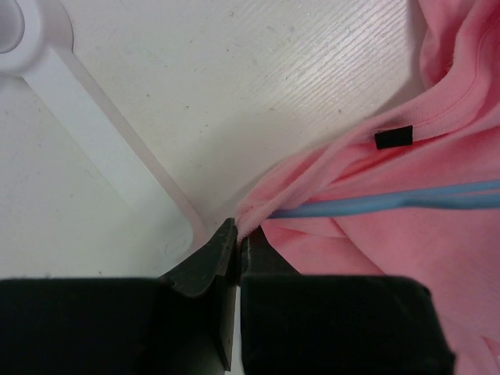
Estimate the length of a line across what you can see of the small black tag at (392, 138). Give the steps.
Actual span: about 1.8 cm
Edges: (375, 141), (412, 135)
Span in pixels = sqrt((412 - 375)^2 + (141 - 135)^2) = 37 px
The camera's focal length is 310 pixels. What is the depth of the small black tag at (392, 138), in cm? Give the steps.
Distance from the camera = focal length * actual span / span in pixels = 310 * 1.8 / 37 = 15.1 cm
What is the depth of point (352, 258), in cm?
17.8
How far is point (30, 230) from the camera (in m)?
0.23
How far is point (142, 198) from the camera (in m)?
0.20
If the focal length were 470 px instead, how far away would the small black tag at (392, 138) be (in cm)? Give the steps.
Distance from the camera = focal length * actual span / span in pixels = 470 * 1.8 / 37 = 22.9 cm
